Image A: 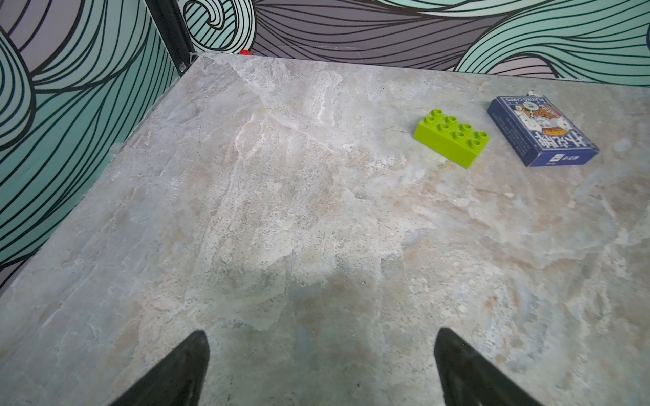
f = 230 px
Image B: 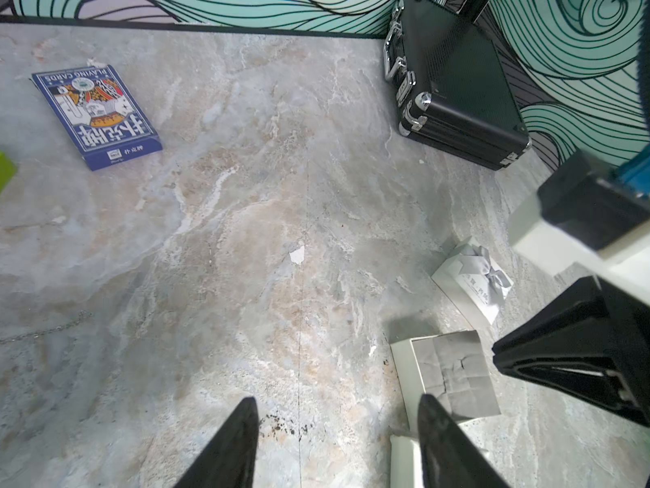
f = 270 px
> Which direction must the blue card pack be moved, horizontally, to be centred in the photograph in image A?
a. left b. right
a. left
